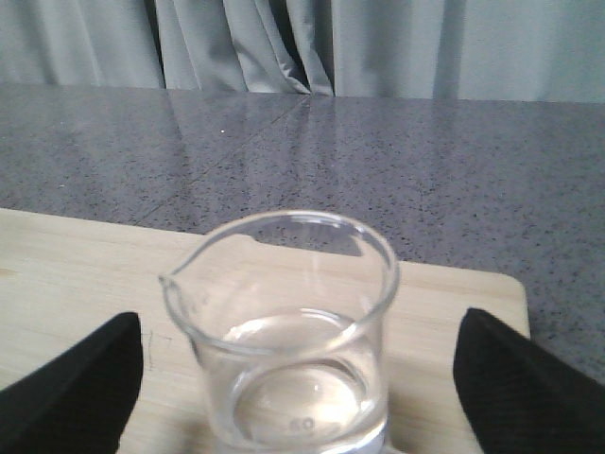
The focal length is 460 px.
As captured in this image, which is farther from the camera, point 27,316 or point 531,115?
point 531,115

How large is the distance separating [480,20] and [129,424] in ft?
1.522

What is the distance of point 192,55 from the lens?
1.820 feet

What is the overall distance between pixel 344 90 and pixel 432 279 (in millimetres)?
366

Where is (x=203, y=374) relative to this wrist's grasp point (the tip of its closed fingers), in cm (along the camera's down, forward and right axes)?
(1.8, 3.0, -3.3)

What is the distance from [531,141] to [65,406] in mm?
365

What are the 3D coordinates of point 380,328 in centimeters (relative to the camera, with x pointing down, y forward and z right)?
(3.8, 15.9, 2.6)

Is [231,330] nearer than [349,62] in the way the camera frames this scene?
Yes

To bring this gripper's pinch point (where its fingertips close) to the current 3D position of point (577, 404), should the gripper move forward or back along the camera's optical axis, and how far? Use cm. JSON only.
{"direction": "back", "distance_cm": 4.2}

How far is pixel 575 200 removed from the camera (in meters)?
0.272

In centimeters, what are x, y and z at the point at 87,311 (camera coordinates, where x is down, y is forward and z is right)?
(3.7, 18.3, -8.6)

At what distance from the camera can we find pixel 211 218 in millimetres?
284

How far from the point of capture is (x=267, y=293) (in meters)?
0.185

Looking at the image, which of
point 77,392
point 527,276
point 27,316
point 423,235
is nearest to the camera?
point 77,392

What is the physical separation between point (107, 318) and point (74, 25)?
57.4 centimetres

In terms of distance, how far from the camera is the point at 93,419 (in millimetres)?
90

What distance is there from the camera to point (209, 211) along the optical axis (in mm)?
293

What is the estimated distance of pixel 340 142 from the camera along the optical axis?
38.7 centimetres

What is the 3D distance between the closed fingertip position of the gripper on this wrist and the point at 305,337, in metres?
0.045

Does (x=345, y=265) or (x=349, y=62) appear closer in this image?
(x=345, y=265)

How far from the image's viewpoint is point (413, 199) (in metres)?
0.288

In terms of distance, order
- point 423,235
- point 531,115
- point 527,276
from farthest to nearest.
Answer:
point 531,115 > point 423,235 > point 527,276

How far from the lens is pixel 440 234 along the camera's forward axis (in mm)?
251

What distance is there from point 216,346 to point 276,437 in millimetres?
30

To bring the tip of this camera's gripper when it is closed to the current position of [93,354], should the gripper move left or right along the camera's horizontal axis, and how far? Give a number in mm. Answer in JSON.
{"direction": "left", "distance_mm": 42}

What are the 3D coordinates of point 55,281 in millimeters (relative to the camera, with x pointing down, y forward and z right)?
(28, 203, -109)

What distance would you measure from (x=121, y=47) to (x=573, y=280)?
0.578 m
